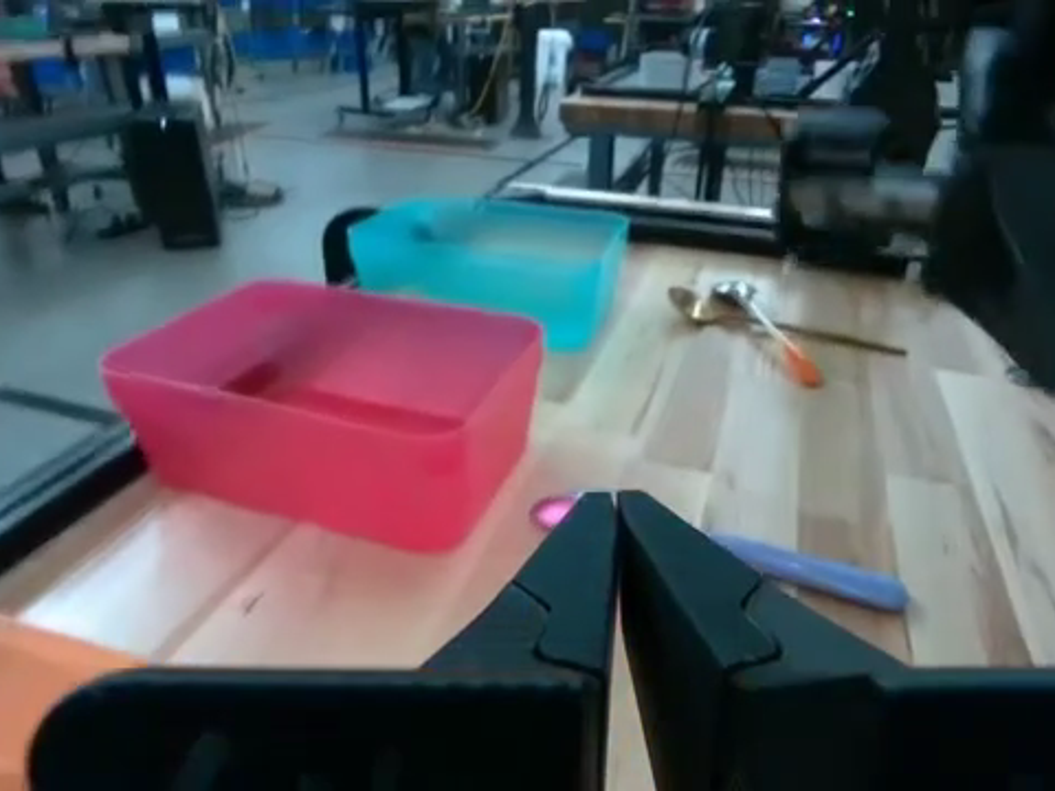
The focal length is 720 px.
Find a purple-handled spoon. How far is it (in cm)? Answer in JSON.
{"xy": [862, 585], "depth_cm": 29.6}
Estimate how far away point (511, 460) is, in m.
0.36
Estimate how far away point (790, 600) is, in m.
0.07
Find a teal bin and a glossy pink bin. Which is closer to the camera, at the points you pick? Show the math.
Teal bin: at (491, 264), depth ≈ 48.0 cm
Glossy pink bin: at (260, 372), depth ≈ 42.5 cm
Comparison: 42.5 < 48.0
Closer: glossy pink bin
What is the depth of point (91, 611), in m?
0.28
